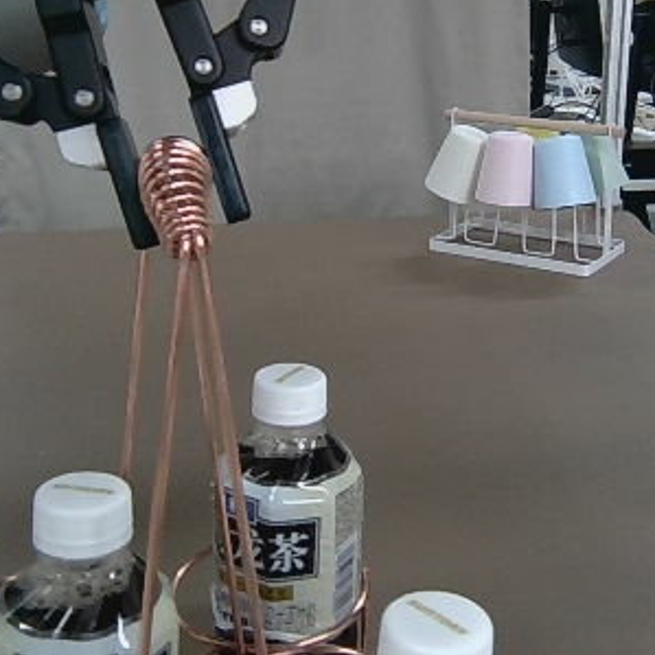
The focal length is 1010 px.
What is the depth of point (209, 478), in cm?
77.0
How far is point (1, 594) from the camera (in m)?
0.345
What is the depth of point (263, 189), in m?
2.022
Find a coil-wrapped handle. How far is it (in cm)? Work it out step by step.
Position in the image: (174, 185)
Opposite edges: (143, 197), (211, 197)
Span in pixels = 211 - 143 = 68 px
Physical span: about 1.9 cm
Depth = focal length * physical span / span in pixels = 1010 * 1.9 / 68 = 28.2 cm
